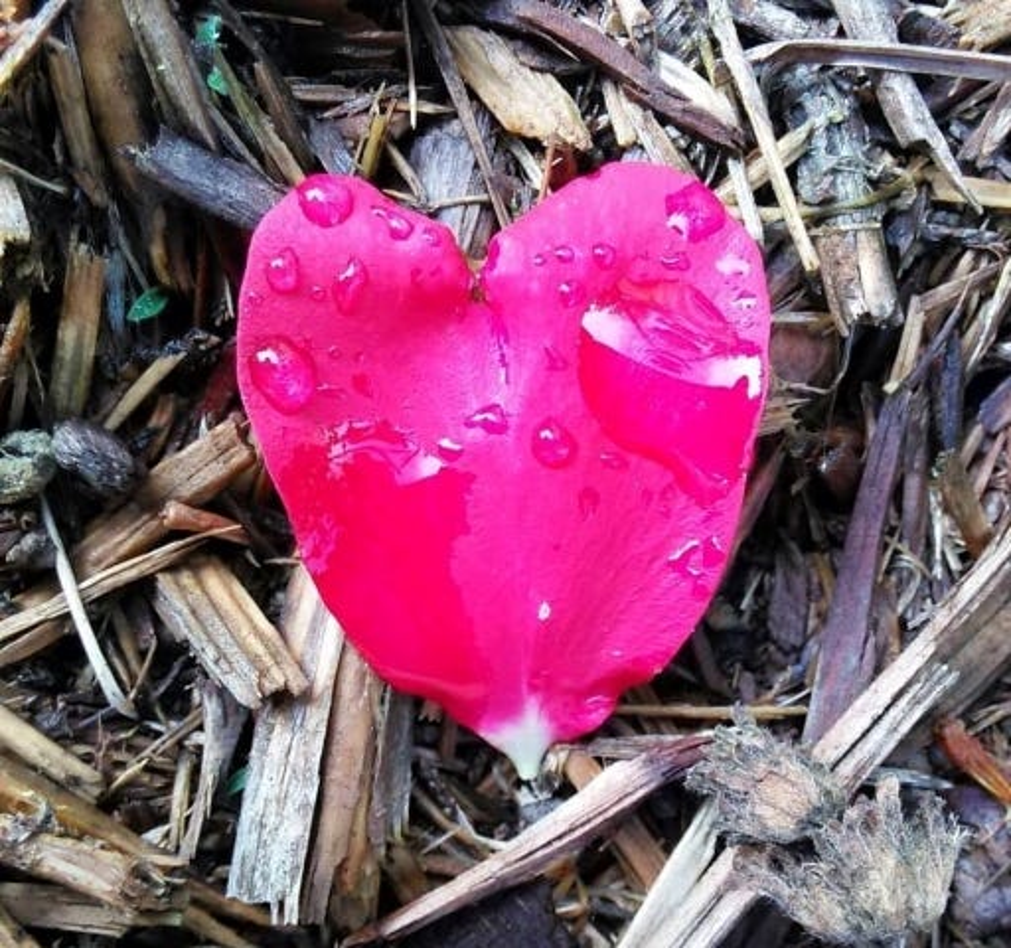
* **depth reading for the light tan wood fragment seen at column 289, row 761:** 18.5cm
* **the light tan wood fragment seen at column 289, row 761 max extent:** 2.9cm
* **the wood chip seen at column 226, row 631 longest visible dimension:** 1.6cm
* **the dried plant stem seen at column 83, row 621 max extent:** 2.0cm
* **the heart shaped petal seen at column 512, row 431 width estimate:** 4.6cm
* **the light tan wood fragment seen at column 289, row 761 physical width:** 0.6cm
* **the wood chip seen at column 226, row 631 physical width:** 0.7cm
